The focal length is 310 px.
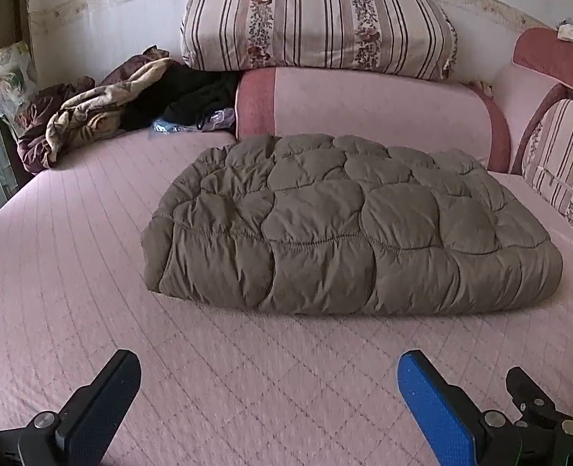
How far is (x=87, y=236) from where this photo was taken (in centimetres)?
41.3

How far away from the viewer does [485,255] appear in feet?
0.886

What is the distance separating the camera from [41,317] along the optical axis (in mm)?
278

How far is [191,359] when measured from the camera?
0.860 ft

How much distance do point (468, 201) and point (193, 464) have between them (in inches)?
15.44

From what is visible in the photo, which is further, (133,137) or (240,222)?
(133,137)

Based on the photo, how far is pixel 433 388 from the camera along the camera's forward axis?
80 mm

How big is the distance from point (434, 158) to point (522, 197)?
1.355 feet

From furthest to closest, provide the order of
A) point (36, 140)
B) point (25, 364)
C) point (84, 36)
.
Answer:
point (84, 36), point (36, 140), point (25, 364)

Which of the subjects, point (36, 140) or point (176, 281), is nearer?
point (176, 281)

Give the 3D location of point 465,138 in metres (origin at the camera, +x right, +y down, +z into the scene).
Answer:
(0.494, -0.272, 0.729)

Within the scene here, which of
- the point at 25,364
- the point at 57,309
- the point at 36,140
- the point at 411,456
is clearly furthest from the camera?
the point at 36,140

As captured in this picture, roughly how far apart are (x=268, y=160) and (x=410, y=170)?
0.612ft

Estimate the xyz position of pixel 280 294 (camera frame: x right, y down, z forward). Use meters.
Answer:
(-0.005, 0.054, 0.271)

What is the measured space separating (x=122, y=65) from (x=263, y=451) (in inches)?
43.30

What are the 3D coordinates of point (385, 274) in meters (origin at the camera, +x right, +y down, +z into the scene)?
(0.090, 0.036, 0.268)

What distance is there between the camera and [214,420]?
213 millimetres

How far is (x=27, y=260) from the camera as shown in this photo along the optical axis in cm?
35.9

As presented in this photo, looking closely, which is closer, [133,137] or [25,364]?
[25,364]

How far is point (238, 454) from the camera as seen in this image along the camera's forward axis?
0.626 ft

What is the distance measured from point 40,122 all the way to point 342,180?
3.089ft

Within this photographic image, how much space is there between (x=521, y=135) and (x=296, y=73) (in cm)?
69.7

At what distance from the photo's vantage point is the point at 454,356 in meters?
0.254
